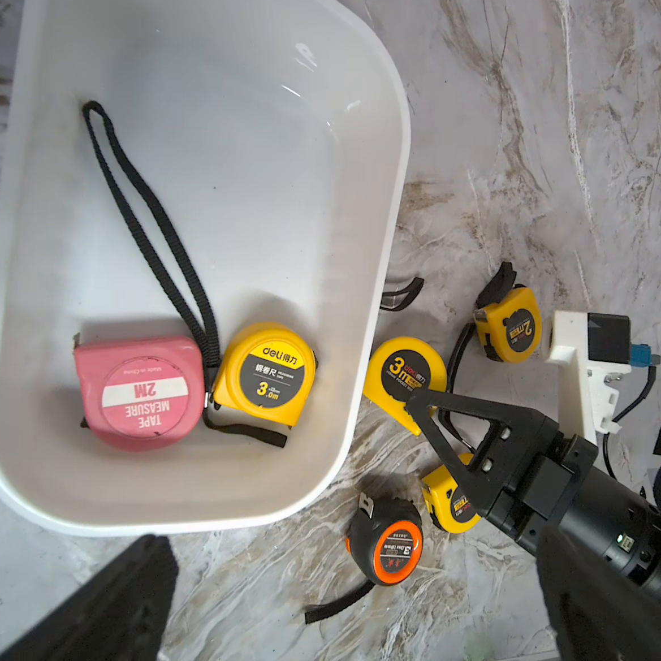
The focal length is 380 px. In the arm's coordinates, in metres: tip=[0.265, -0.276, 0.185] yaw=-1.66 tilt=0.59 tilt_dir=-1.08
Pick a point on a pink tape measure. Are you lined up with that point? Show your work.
Pink tape measure: at (139, 388)
Spot straight below the gripper: (233, 391)
Error right in the picture: about -0.047 m
Error up in the picture: about 0.007 m
Picture right, in the arm's axes = (cos(yaw), sin(yaw)) = (cos(-1.66), sin(-1.66)) = (-0.089, -0.996)
Picture up, in the arm's axes = (-sin(yaw), cos(yaw)) = (0.996, -0.089)
Move = error right * picture right + error up * picture up = -0.047 * (-0.089, -0.996) + 0.007 * (0.996, -0.089) = (0.011, 0.046) m
Target = tip + move = (0.265, -0.276) + (0.011, 0.046) = (0.276, -0.230) m
Length of the move = sqrt(0.011^2 + 0.046^2) = 0.047 m
Lined up (within 0.02 m)? 0.047 >= 0.02, so no
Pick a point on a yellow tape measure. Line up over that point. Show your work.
Yellow tape measure: at (263, 374)
Spot straight below the gripper: (233, 391)
Error right in the picture: about 0.017 m
Error up in the picture: about 0.008 m
Picture right, in the arm's axes = (cos(yaw), sin(yaw)) = (cos(-1.66), sin(-1.66)) = (-0.089, -0.996)
Picture up, in the arm's axes = (-sin(yaw), cos(yaw)) = (0.996, -0.089)
Move = error right * picture right + error up * picture up = 0.017 * (-0.089, -0.996) + 0.008 * (0.996, -0.089) = (0.006, -0.018) m
Target = tip + move = (0.265, -0.276) + (0.006, -0.018) = (0.271, -0.294) m
Length of the move = sqrt(0.006^2 + (-0.018)^2) = 0.019 m
Lined up already (within 0.02 m)? 0.019 < 0.02, so yes
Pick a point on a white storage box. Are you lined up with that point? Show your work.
White storage box: at (195, 511)
Spot straight below the gripper: (233, 391)
Error right in the picture: about -0.027 m
Error up in the picture: about -0.052 m
Picture right, in the arm's axes = (cos(yaw), sin(yaw)) = (cos(-1.66), sin(-1.66)) = (-0.089, -0.996)
Picture up, in the arm's axes = (-sin(yaw), cos(yaw)) = (0.996, -0.089)
Move = error right * picture right + error up * picture up = -0.027 * (-0.089, -0.996) + (-0.052) * (0.996, -0.089) = (-0.049, 0.032) m
Target = tip + move = (0.265, -0.276) + (-0.049, 0.032) = (0.216, -0.244) m
Length of the move = sqrt((-0.049)^2 + 0.032^2) = 0.059 m
Lined up (within 0.02 m)? 0.059 >= 0.02, so no
